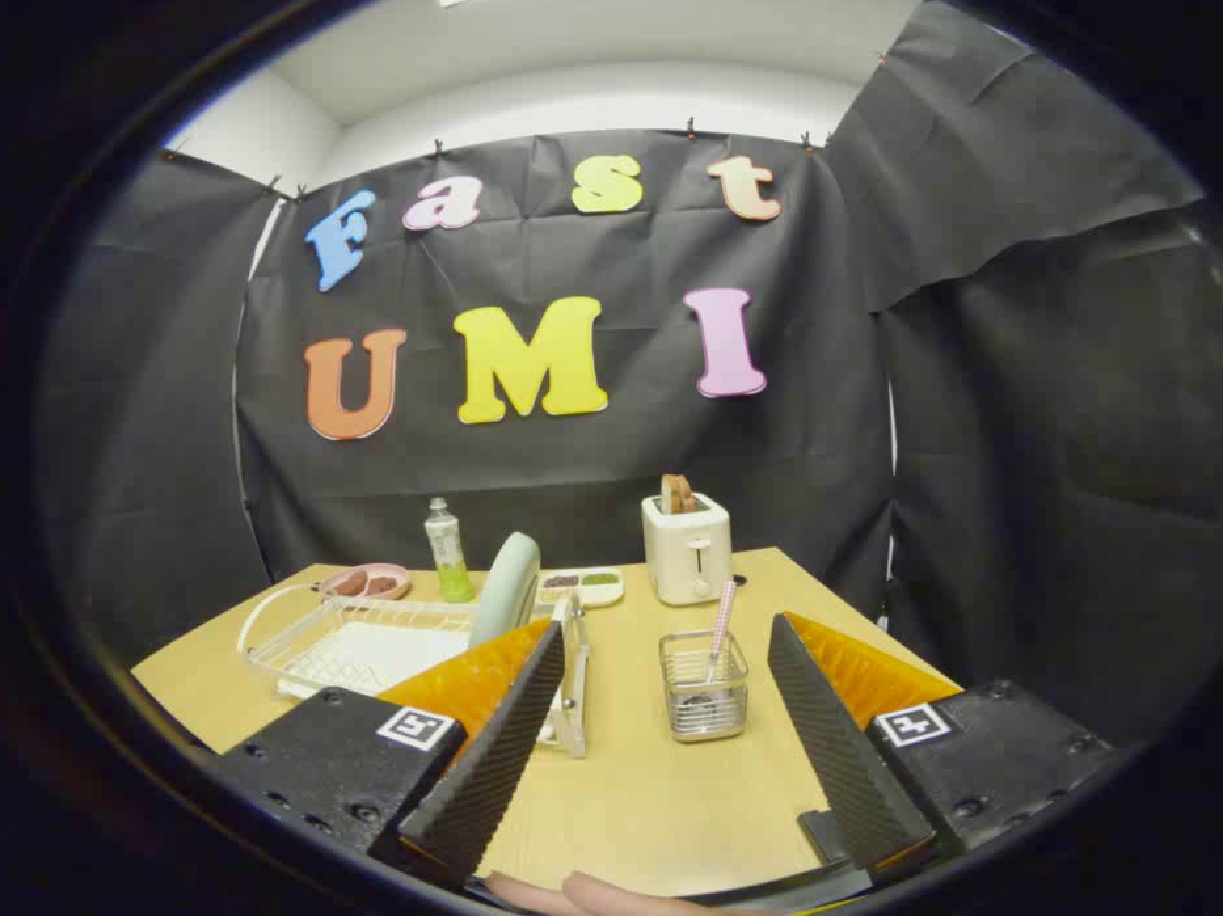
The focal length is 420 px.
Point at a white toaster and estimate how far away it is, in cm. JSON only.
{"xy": [687, 547], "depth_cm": 60.4}
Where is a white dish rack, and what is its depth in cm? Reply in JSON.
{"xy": [344, 640], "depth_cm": 40.5}
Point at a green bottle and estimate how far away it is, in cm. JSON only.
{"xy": [446, 551], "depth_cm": 63.4}
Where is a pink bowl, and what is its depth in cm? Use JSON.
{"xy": [366, 582], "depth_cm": 64.7}
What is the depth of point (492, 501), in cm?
87.1
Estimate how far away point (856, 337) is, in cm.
97.6
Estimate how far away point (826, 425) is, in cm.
97.0
